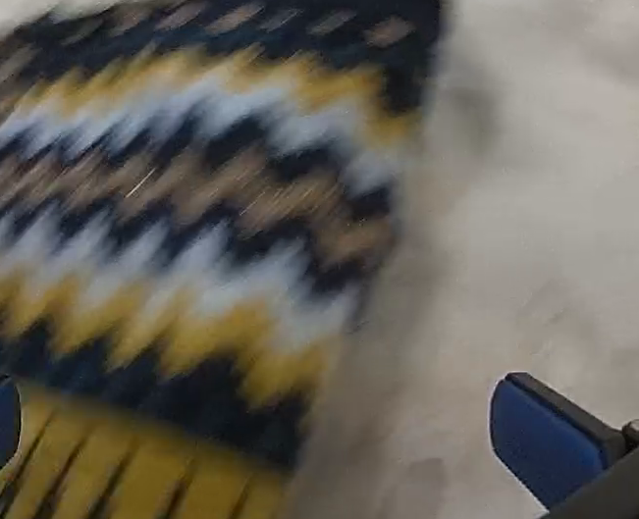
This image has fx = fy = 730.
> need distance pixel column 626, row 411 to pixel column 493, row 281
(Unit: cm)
~4.3 cm.
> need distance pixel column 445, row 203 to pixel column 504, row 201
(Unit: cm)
~1.5 cm.
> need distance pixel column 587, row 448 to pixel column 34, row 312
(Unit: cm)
~14.3 cm.
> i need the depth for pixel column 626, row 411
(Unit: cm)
~15.0 cm.
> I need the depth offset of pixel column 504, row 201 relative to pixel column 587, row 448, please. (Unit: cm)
~7.6 cm.
